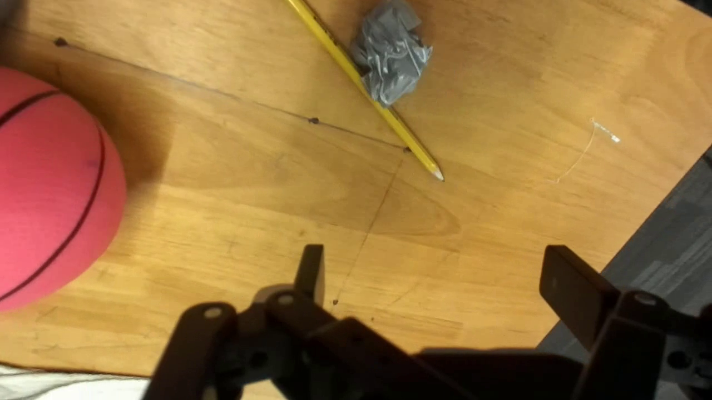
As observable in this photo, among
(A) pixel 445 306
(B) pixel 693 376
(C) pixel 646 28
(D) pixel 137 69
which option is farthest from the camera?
(A) pixel 445 306

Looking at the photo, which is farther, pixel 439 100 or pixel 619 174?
pixel 619 174

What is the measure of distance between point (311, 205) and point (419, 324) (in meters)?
0.169

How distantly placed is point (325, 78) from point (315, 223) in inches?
4.32

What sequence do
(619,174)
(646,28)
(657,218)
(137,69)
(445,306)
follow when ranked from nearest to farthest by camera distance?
1. (137,69)
2. (646,28)
3. (619,174)
4. (445,306)
5. (657,218)

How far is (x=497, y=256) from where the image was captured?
34.8 cm

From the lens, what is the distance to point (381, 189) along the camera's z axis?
0.298m

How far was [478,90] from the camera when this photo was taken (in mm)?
266

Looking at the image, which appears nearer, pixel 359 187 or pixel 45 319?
pixel 359 187

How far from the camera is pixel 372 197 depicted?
30.1cm

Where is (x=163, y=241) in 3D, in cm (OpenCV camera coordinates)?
(-14.3, 2.9, 30.0)

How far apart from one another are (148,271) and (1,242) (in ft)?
0.485

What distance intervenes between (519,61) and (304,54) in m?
0.135

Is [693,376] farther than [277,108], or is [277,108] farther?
[277,108]

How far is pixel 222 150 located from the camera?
0.267m

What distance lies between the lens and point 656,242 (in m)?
1.754

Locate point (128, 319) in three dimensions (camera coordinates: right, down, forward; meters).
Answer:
(-0.190, 0.097, 0.337)

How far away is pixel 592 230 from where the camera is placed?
1.135 feet

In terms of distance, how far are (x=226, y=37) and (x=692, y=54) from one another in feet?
0.984

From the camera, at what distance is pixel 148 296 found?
0.326m

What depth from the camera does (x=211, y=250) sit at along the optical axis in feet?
1.016

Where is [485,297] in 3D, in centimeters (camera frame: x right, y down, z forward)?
(11.7, 8.7, 37.5)

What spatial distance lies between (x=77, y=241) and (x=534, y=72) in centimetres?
27.8
